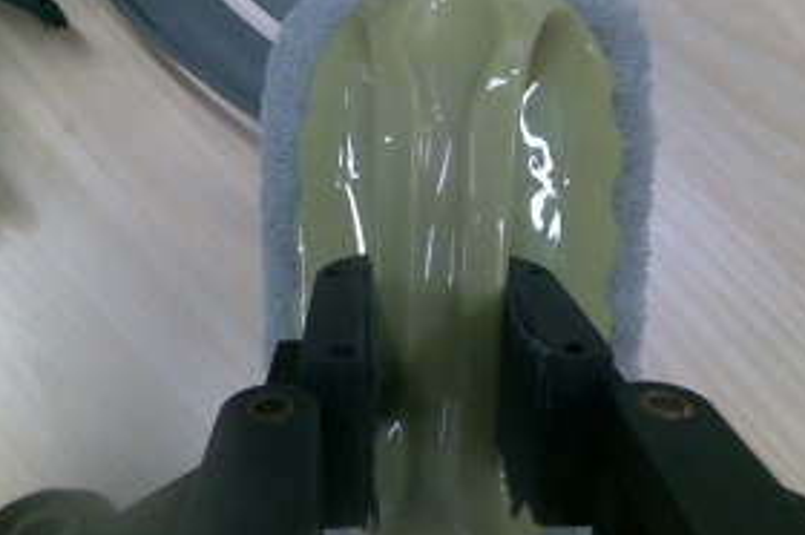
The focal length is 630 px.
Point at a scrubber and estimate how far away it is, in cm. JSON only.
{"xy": [461, 125], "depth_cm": 9.6}
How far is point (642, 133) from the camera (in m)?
0.126
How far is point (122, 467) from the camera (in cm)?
26.7
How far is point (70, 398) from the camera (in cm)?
26.5
